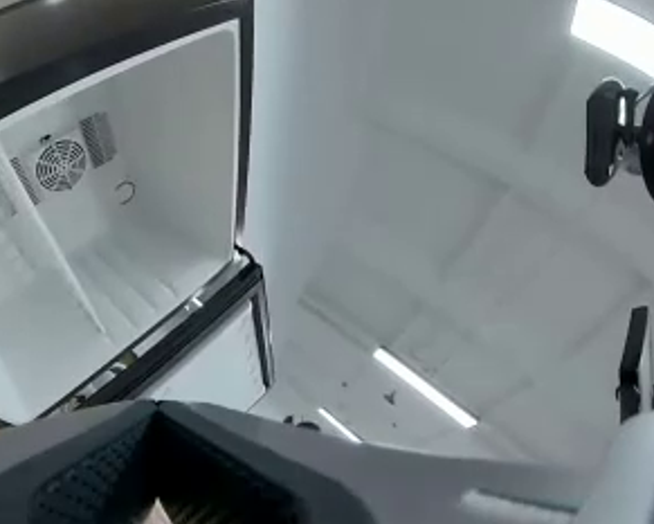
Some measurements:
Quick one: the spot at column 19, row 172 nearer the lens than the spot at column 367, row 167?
Yes
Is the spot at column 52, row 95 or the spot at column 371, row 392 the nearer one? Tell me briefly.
It's the spot at column 52, row 95.
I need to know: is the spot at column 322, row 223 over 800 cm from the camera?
No
